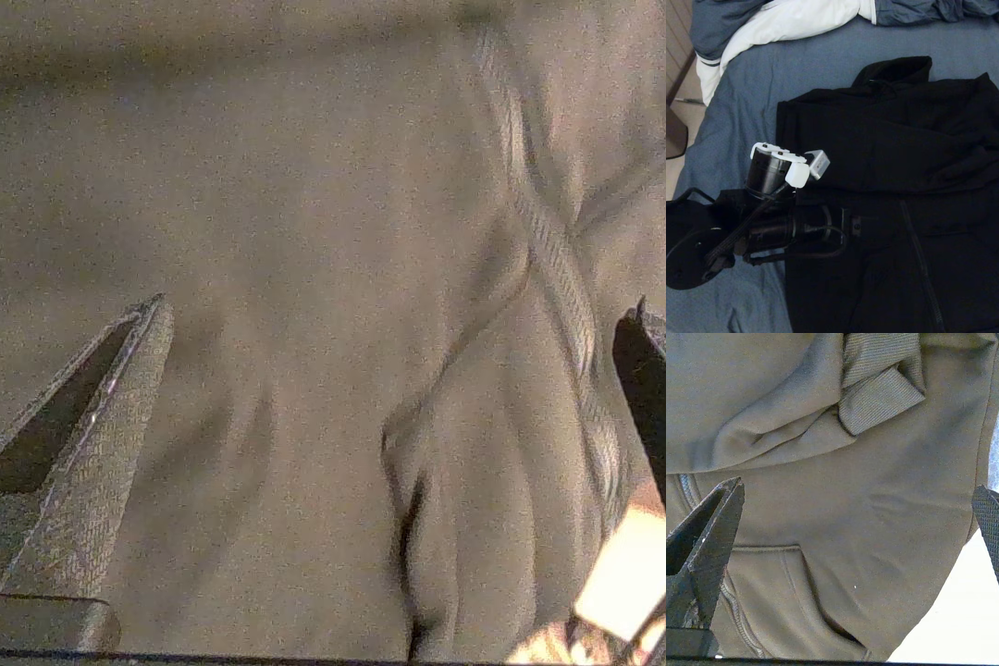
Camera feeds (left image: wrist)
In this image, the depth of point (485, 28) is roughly 20.3 centimeters.
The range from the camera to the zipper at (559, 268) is 23.1 centimeters.
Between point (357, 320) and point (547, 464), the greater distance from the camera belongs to point (547, 464).
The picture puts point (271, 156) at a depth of 15.8 centimeters.
